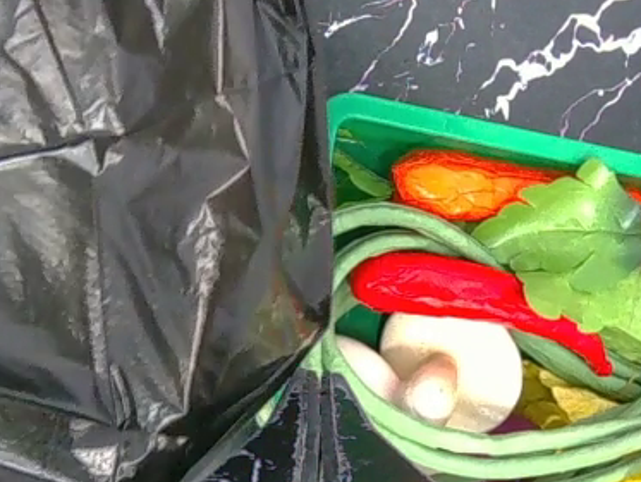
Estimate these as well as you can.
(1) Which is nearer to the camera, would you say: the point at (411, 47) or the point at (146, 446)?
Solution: The point at (146, 446).
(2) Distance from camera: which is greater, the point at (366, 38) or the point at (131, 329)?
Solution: The point at (366, 38).
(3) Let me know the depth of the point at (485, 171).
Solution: About 13.3 inches.
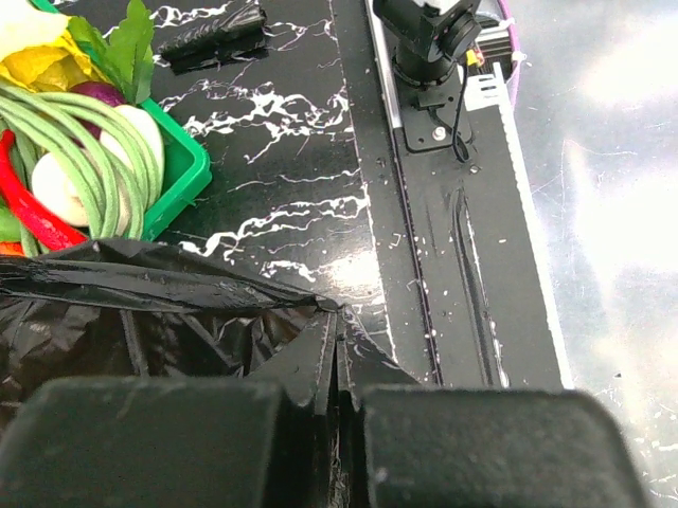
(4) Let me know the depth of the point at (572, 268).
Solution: About 16.8 inches.
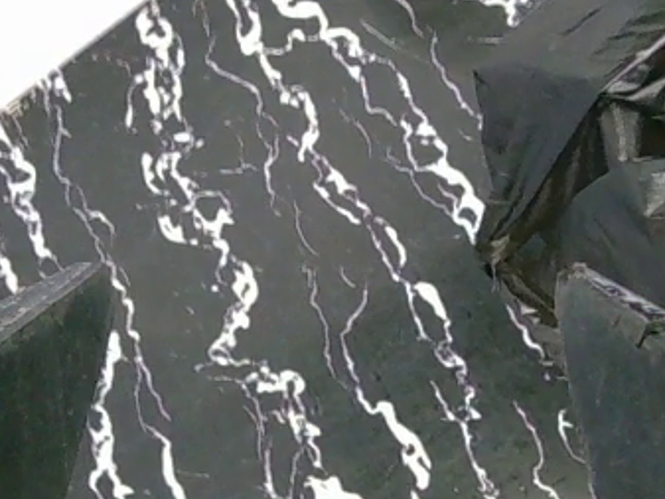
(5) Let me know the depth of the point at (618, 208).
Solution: About 6.8 inches.
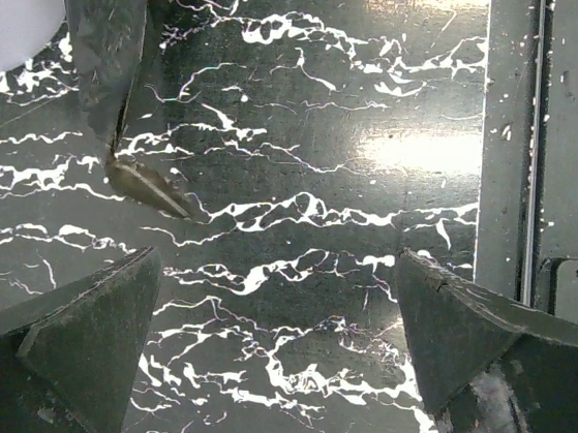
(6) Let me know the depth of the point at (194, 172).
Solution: About 14.2 inches.
